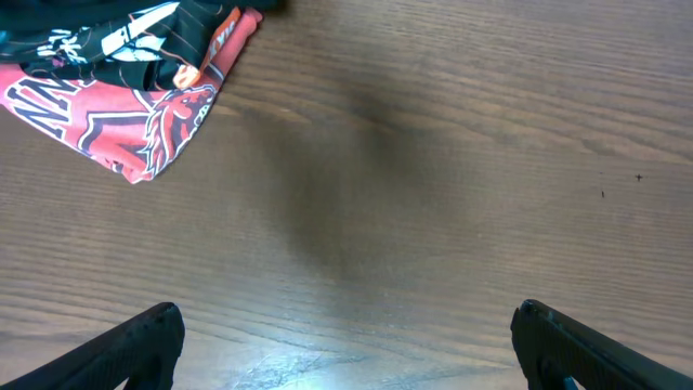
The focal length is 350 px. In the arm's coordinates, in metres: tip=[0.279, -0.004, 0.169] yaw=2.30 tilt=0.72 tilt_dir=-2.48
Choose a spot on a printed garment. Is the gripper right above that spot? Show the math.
Printed garment: at (128, 126)
Going straight down, the gripper lands at: (333, 301)
Offset right in the picture ~ -0.162 m
Offset up in the picture ~ 0.128 m
Picture right, in the arm's axes = (cos(yaw), sin(yaw)) = (cos(2.30), sin(2.30)) = (-0.666, 0.746)
Picture up, in the arm's axes = (-sin(yaw), cos(yaw)) = (-0.746, -0.666)
Move = offset right * picture right + offset up * picture up = -0.162 * (-0.666, 0.746) + 0.128 * (-0.746, -0.666) = (0.012, -0.206) m
New position = tip + move = (0.279, -0.004) + (0.012, -0.206) = (0.291, -0.210) m
Distance to move = sqrt(0.012**2 + (-0.206)**2) = 0.206 m
Lined up (within 0.02 m)? 0.206 >= 0.02, so no
